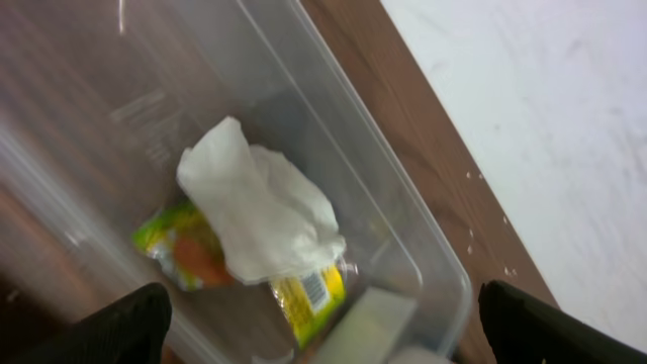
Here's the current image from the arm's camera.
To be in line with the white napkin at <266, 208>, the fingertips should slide 4 cm left.
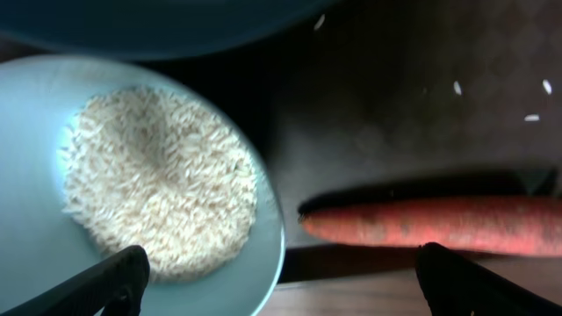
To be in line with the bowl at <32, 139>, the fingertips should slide 10 cm left.
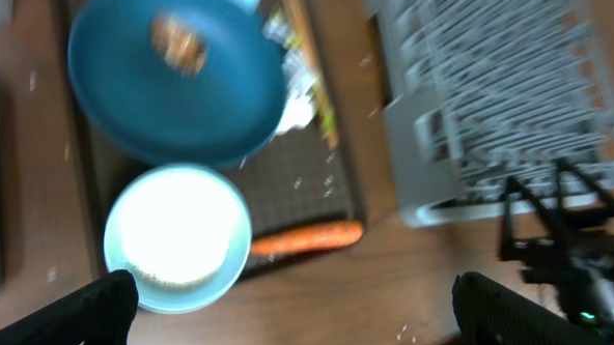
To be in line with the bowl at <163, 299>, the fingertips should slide 11 cm left.
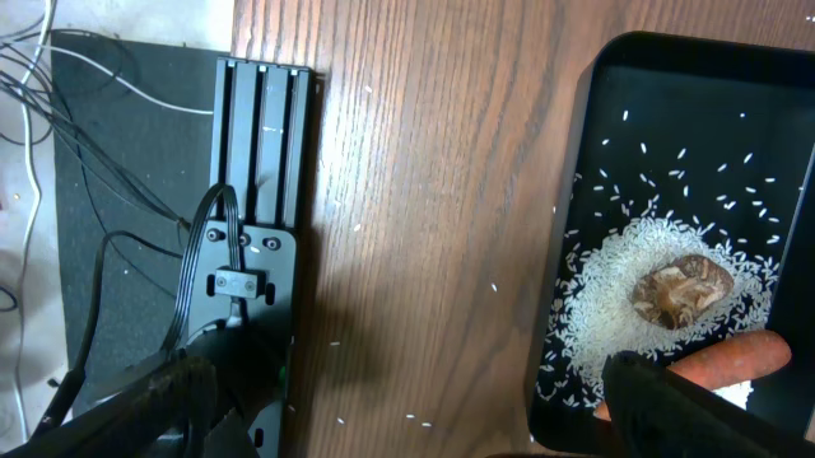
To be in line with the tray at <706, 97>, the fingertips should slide 19 cm right.
